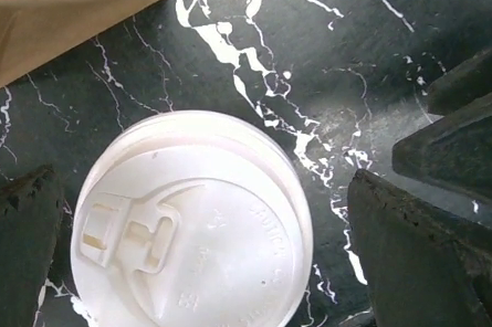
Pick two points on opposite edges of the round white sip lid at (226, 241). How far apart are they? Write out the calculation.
Physical size: about 8.0 cm
Edge pixels: (74, 232), (311, 246)
Size in pixels = sqrt((311 - 74)^2 + (246 - 232)^2) = 237 px
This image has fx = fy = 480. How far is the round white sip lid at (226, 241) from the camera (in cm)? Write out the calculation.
Depth = focal length * physical size / size in pixels = 480 * 8.0 / 237 = 16.2 cm
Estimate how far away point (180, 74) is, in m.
0.272
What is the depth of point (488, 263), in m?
0.075
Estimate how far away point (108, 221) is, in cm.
15.9
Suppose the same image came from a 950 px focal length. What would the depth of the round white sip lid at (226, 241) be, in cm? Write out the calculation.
Depth = focal length * physical size / size in pixels = 950 * 8.0 / 237 = 32.1 cm
